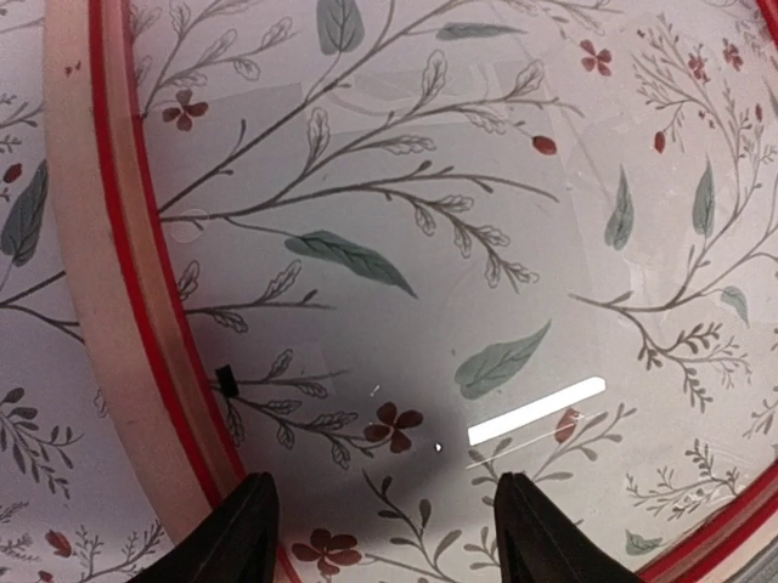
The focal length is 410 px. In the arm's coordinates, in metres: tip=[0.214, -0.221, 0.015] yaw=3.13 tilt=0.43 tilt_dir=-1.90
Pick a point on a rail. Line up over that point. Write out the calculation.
Rail: at (103, 304)
Spot straight below the gripper: (379, 470)
Error right in the picture ≈ -0.065 m
Error up in the picture ≈ 0.048 m
Picture right, in the arm's axes = (cos(yaw), sin(yaw)) = (cos(3.13), sin(3.13)) = (-1.000, 0.012)
Picture up, in the arm's axes = (-sin(yaw), cos(yaw)) = (-0.012, -1.000)
Move = error right × picture right + error up × picture up = -0.065 × (-1.000, 0.012) + 0.048 × (-0.012, -1.000) = (0.064, -0.049) m
Target = tip + move = (0.214, -0.221) + (0.064, -0.049) = (0.278, -0.270) m
Distance to move = √(0.064² + (-0.049)²) = 0.081 m
Already lined up (within 0.02 m)? 0.081 ≥ 0.02, so no
